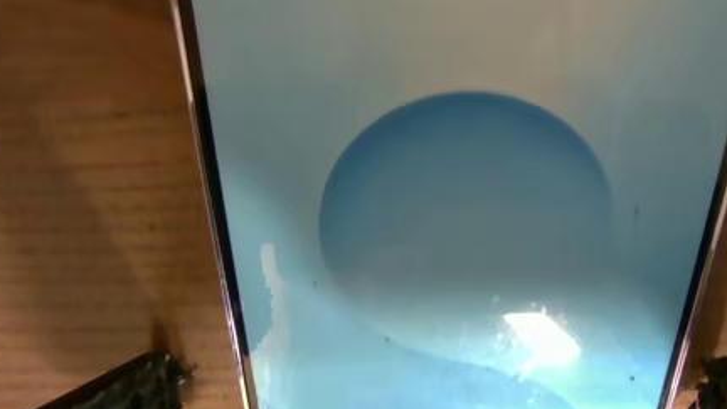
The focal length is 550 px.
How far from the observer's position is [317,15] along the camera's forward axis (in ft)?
0.207

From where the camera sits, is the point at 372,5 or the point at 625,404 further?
the point at 625,404

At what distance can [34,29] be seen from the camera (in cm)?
7.6

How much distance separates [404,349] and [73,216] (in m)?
0.054

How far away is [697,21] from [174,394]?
101mm

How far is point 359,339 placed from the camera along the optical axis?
0.083 meters

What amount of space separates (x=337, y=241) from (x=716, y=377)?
0.067m

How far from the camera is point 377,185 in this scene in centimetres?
7.2

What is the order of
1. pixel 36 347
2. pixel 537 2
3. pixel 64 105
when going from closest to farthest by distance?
pixel 537 2 → pixel 64 105 → pixel 36 347

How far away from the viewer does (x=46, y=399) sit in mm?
106

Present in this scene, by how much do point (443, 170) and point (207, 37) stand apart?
3.2cm

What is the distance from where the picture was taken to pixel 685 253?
0.237 feet

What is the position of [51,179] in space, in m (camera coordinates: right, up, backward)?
(-0.045, 0.004, -0.086)

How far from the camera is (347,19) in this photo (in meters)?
0.063

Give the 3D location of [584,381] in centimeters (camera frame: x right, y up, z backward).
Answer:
(3.5, -2.8, -8.3)

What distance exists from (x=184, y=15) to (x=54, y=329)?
0.062 m

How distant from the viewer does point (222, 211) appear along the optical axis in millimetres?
76

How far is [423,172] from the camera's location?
2.77 inches

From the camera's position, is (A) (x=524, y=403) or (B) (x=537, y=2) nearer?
(B) (x=537, y=2)

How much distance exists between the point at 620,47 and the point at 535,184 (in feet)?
0.064

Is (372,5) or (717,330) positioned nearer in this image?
(372,5)

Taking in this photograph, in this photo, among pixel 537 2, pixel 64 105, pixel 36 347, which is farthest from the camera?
pixel 36 347

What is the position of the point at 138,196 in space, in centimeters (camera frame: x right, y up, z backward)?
(-3.3, 0.1, -8.6)
